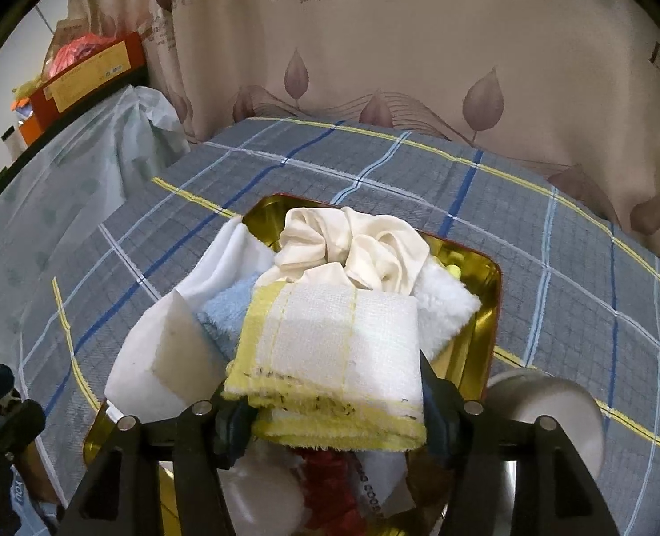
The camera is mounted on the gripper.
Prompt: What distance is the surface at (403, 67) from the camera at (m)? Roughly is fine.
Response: 0.28m

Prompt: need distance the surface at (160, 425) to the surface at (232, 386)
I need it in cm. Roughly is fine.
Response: 3cm

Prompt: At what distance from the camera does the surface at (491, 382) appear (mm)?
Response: 146mm

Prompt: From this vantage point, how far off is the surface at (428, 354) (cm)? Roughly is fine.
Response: 14cm

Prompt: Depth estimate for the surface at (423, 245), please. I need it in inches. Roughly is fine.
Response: 5in

